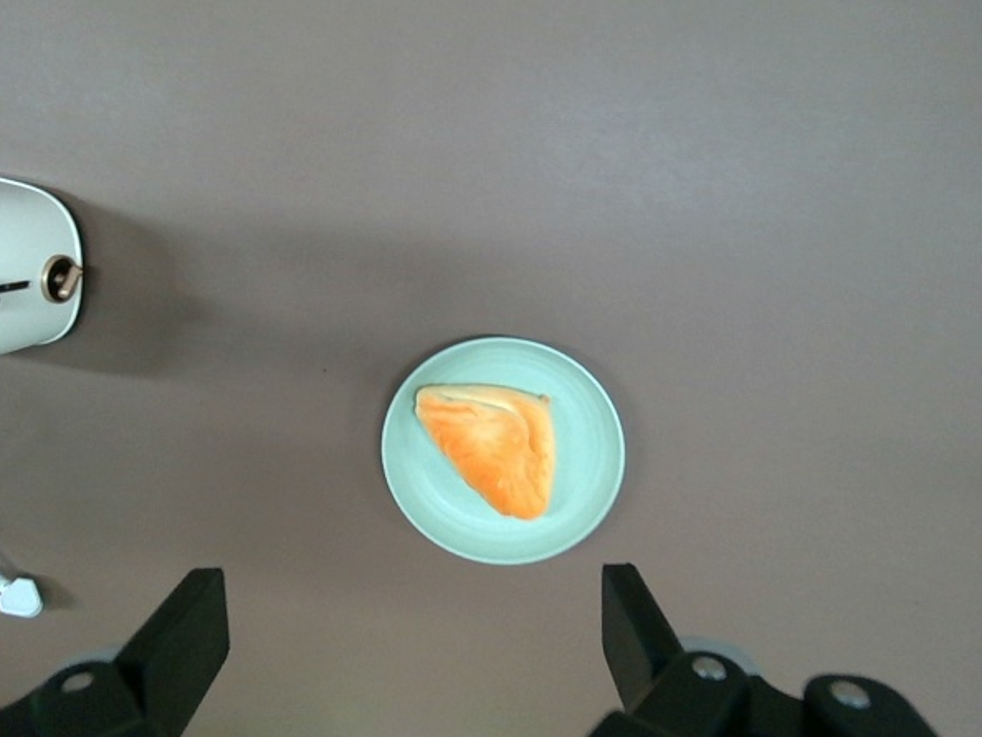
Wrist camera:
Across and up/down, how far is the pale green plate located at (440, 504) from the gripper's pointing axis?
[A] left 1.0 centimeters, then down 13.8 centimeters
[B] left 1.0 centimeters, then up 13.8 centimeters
[A]
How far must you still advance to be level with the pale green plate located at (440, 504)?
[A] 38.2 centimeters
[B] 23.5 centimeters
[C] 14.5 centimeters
[A]
